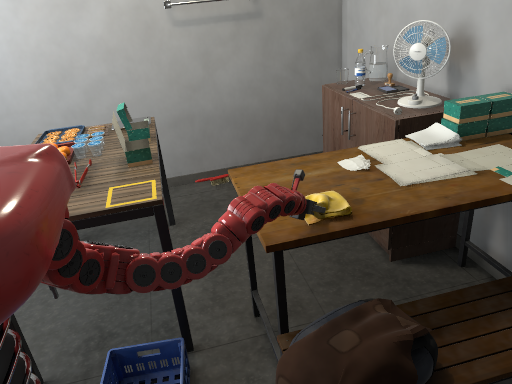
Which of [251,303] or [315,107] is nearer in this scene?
[251,303]

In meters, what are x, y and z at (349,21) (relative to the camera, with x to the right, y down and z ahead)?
(0.695, -1.267, 3.110)

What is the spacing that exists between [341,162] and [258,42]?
5.983ft

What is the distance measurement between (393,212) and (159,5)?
2.354 meters

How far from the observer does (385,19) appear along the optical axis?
8.650ft

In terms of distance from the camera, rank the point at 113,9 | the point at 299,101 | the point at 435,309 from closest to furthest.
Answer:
the point at 435,309
the point at 113,9
the point at 299,101

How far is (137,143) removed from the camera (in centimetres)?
192.2

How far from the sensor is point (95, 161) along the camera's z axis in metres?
1.930

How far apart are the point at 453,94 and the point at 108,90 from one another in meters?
2.267

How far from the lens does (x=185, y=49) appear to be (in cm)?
303.5

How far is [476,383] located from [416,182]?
639mm

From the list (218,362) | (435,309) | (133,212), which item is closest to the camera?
(435,309)

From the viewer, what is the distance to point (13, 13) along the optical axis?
8.845ft

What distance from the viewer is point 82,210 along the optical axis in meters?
1.483

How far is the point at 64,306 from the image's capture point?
7.172 feet

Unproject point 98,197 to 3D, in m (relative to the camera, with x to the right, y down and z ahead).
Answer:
(-0.591, 0.021, 1.570)

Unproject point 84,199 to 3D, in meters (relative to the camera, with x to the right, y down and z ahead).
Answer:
(-0.641, 0.028, 1.565)

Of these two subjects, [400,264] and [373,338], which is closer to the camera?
[373,338]

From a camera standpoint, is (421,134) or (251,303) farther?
(251,303)

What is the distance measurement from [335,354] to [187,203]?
2284 millimetres

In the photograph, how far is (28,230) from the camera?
48.7 centimetres

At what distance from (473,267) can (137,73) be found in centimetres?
249.4

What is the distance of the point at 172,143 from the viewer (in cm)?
329.6
